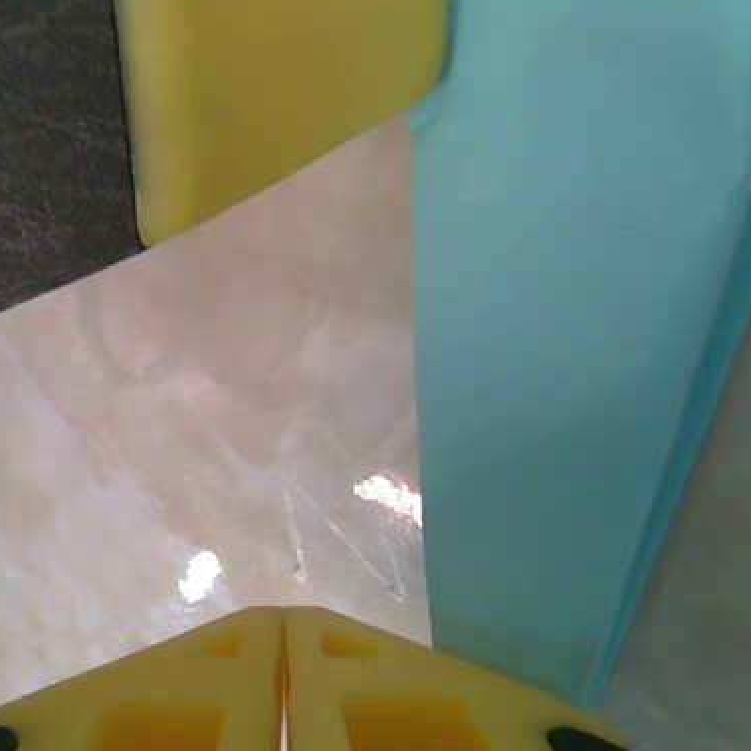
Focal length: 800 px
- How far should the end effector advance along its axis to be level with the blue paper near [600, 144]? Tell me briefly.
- About 0.017 meters.
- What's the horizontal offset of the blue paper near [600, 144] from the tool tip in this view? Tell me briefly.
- Just about 0.034 meters to the right.
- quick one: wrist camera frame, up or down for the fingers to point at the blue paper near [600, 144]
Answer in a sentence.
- Go up.
